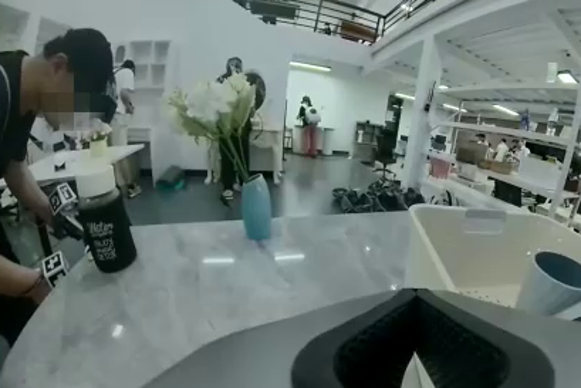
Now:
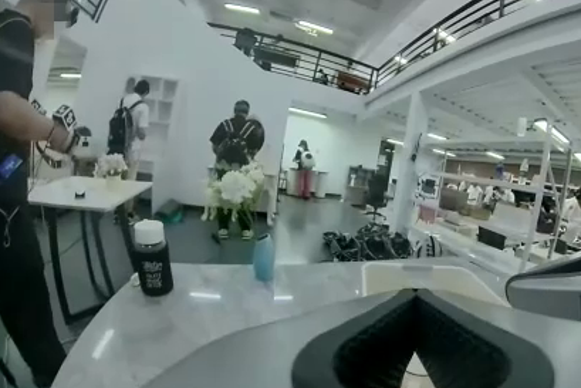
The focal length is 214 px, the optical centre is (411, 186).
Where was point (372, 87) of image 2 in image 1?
[379, 36]
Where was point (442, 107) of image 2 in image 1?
[457, 55]
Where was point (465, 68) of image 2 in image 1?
[485, 9]
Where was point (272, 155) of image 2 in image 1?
[274, 111]
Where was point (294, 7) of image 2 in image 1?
out of view
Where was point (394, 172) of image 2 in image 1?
[403, 128]
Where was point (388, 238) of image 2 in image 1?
[400, 193]
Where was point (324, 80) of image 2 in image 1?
[327, 30]
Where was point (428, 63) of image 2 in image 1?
[441, 5]
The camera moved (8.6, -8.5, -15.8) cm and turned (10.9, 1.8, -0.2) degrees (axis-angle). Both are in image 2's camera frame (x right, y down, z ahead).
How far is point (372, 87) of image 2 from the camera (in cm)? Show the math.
In image 1: (379, 36)
Lens distortion: too large to triangulate
Depth by eye: about 503.1 cm
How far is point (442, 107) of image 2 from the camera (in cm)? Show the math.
In image 1: (457, 55)
Lens distortion: too large to triangulate
Depth by eye: about 370.5 cm
